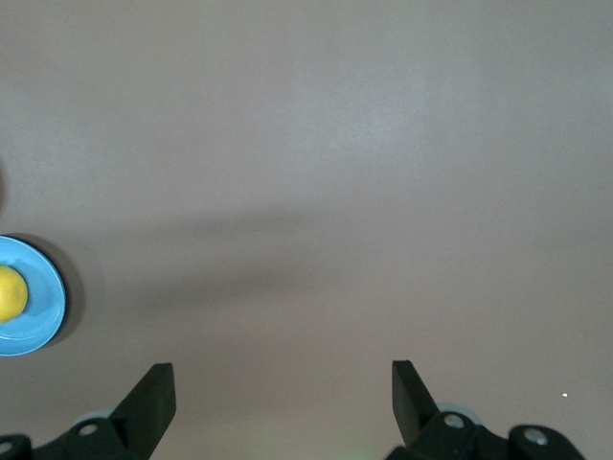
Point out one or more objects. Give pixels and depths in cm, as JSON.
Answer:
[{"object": "lemon", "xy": [9, 293], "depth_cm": 54.3}]

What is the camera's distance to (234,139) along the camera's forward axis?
556mm

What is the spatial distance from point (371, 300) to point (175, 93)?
43.8cm

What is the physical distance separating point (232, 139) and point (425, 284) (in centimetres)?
38.0

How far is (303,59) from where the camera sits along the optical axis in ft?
1.76

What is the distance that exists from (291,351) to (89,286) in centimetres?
34.7

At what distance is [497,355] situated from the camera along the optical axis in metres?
0.62

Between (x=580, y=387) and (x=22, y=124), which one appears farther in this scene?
(x=580, y=387)

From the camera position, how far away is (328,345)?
618mm

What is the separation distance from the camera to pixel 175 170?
56.4 centimetres

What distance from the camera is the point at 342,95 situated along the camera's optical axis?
545 millimetres

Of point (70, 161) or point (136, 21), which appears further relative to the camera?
point (70, 161)

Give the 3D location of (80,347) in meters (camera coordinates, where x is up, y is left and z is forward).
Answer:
(-0.195, 0.384, 0.619)

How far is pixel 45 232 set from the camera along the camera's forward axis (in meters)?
0.58

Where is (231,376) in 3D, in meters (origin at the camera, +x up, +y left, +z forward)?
(-0.246, 0.132, 0.628)

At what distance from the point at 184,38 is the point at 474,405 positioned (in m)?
0.76

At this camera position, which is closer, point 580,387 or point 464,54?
point 464,54

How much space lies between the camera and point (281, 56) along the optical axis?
1.755 ft
